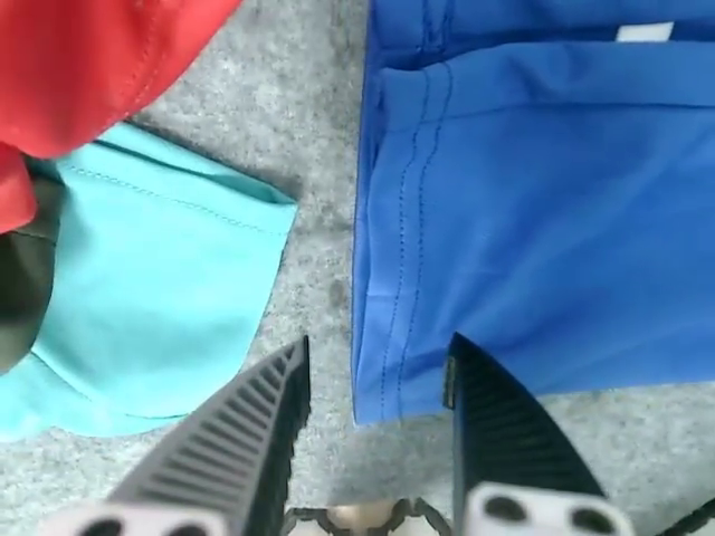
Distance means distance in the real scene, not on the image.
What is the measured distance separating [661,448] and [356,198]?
0.199 meters

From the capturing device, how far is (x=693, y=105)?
14.6 cm

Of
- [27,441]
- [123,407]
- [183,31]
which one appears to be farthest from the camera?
[27,441]

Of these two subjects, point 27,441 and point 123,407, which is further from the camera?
point 27,441

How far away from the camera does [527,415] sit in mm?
97

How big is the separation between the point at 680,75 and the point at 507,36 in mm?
52

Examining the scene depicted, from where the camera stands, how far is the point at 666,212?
0.530ft

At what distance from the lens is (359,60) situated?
0.144 meters

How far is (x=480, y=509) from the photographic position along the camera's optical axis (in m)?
0.074

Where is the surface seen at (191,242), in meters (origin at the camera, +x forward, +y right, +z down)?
(0.163, -0.053, -0.008)

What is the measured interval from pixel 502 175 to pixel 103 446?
198mm

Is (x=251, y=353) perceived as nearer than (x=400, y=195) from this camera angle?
No

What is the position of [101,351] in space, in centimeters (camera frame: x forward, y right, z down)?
(17.3, -8.7, 2.8)

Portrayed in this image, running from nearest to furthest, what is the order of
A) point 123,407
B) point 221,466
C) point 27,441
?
point 221,466 < point 123,407 < point 27,441

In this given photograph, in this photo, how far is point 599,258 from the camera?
0.558ft

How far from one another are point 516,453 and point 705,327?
0.459 ft

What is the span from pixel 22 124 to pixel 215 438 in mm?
74

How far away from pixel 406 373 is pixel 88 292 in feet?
0.380

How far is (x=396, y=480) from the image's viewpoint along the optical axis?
23.9cm

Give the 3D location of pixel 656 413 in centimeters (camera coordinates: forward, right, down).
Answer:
(22.9, 13.6, 6.6)

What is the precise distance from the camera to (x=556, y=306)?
17.7cm

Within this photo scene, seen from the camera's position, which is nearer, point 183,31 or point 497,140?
point 183,31

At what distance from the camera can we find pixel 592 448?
0.784 ft
